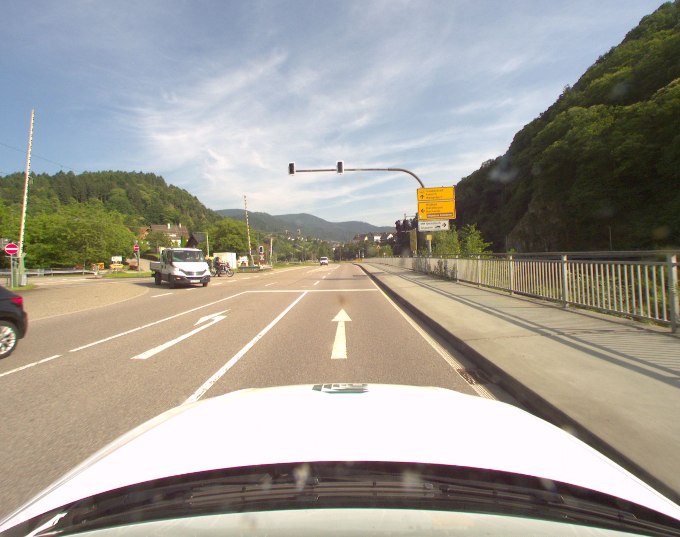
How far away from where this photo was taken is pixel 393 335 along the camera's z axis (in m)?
6.57

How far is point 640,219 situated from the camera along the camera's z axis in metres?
79.5

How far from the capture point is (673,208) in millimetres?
63378

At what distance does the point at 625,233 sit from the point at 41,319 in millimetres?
103435

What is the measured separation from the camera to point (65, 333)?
7.31 m

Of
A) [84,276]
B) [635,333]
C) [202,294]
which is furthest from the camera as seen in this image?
[84,276]

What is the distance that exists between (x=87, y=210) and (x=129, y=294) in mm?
53769

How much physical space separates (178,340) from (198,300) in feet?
22.9

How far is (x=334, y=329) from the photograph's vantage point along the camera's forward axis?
7.20 metres

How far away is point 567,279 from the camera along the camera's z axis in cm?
748

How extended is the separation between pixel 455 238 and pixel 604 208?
74272 mm

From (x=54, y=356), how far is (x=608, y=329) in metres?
8.94

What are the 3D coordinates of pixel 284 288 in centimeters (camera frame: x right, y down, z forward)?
(-280, 97, 1698)

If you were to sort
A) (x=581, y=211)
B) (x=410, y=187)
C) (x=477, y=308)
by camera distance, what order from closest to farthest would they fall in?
(x=477, y=308), (x=410, y=187), (x=581, y=211)

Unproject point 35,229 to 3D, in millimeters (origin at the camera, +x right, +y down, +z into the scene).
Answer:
(-49960, -6355, 54670)

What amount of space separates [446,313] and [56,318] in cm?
787

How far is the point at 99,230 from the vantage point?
55.9 meters

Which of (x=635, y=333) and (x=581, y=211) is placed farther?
(x=581, y=211)

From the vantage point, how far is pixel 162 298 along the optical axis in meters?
13.8

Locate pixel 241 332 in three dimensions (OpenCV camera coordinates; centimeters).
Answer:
(-205, 131, 709)

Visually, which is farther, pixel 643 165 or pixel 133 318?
pixel 643 165

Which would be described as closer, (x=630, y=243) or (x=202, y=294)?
(x=202, y=294)

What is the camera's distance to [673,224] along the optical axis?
62.1 meters
